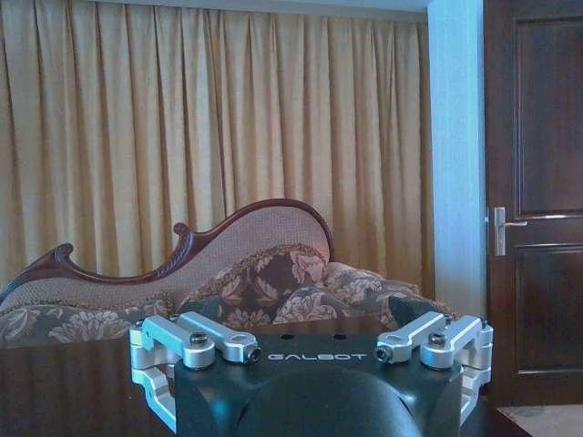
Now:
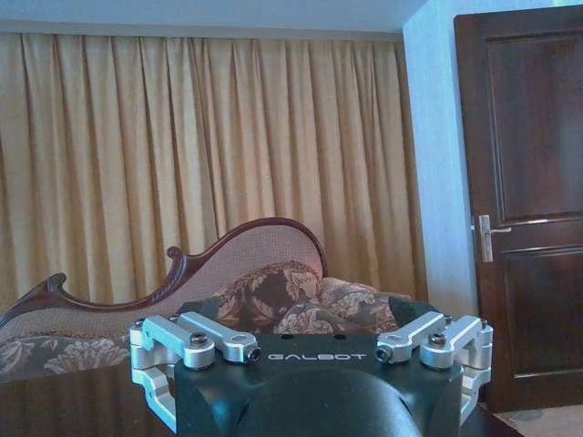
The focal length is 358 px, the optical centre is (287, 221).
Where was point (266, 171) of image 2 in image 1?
[277, 151]
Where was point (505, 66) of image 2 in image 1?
[534, 50]
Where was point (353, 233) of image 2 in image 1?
[363, 219]
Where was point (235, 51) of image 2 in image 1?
[252, 25]
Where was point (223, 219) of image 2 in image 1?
[232, 198]
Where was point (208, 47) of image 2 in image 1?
[224, 20]
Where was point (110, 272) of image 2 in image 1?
[117, 245]
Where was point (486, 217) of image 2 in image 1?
[502, 209]
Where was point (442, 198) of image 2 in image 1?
[456, 188]
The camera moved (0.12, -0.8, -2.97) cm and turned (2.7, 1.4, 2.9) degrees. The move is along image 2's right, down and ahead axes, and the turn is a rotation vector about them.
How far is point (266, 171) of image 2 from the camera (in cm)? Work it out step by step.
In image 1: (277, 151)
Lens distortion: small
With the camera's turn undone = (277, 151) rotated by (-2.7, -1.4, -2.9) degrees = (265, 169)
Parallax in y = 169 - 171 = -2 px, too small to triangulate
Estimated depth ~ 249.3 cm
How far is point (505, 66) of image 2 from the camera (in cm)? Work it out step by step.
In image 1: (534, 50)
Lens distortion: small
With the camera's turn undone = (534, 50) rotated by (-2.7, -1.4, -2.9) degrees = (508, 61)
Parallax in y = 61 - 66 = -5 px, too small to triangulate
Estimated depth ~ 177.7 cm
